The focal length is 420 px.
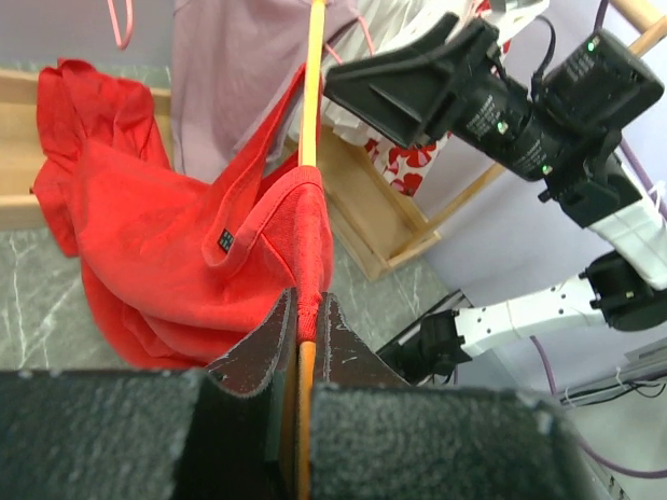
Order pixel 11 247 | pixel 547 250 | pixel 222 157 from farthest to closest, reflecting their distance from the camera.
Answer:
pixel 547 250 → pixel 222 157 → pixel 11 247

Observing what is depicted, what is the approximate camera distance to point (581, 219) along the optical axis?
0.40 m

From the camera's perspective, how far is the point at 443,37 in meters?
0.35

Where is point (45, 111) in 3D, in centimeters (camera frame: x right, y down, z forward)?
(-42.0, -20.2, 60.8)

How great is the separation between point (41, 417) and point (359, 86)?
319 millimetres

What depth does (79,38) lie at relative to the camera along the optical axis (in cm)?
70.4

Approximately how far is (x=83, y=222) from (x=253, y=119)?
0.26 m

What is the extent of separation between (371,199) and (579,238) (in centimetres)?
43.0

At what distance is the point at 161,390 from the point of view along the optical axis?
3.3 centimetres

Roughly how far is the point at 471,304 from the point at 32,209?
84.7 cm

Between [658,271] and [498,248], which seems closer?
[658,271]

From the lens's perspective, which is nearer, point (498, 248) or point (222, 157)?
point (222, 157)

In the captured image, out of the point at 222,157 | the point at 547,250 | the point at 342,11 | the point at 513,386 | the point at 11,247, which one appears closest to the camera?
the point at 342,11

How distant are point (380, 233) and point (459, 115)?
601 mm

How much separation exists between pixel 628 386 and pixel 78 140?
3.342 ft

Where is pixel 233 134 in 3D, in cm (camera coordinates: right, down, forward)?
(-14.9, -17.2, 62.6)

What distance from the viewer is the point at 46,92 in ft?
2.00

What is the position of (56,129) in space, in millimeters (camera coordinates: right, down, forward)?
(-406, -176, 610)

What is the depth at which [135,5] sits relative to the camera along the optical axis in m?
0.72

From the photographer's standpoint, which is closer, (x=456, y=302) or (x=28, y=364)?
(x=28, y=364)

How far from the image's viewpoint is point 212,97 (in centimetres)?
63.7

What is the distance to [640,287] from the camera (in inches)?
19.92

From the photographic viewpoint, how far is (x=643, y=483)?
906mm
